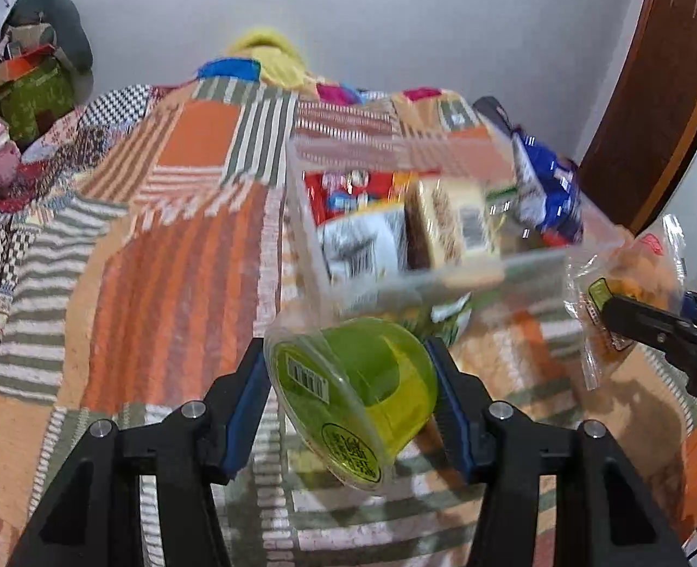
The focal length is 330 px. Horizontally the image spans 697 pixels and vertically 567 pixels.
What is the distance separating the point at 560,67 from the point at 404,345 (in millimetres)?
2145

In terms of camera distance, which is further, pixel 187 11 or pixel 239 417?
pixel 187 11

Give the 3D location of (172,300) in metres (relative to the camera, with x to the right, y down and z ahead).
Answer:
(-0.131, 0.014, 0.224)

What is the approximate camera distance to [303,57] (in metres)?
1.24

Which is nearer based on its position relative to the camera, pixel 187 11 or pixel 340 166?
pixel 340 166

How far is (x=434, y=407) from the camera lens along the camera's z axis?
0.10 metres

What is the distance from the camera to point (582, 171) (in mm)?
1823

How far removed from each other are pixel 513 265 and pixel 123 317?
0.972 feet

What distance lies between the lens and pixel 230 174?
0.44 m

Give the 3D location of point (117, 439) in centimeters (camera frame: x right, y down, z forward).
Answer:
(-5.7, 4.0, 6.2)

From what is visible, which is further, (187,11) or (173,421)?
(187,11)

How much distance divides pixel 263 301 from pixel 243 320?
2.1 centimetres

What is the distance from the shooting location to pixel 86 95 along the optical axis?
1058mm

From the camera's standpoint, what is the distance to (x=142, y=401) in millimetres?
173

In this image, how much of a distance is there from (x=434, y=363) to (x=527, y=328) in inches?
6.61

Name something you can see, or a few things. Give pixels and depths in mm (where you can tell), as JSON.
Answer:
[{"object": "clear plastic bin", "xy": [457, 284]}, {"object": "orange bag", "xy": [637, 278], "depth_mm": 124}, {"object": "patchwork bedspread", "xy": [175, 289], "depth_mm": 231}, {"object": "green jelly cup", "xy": [354, 393], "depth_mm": 84}]

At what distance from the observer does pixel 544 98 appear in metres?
1.51

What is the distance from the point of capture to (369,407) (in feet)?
0.27
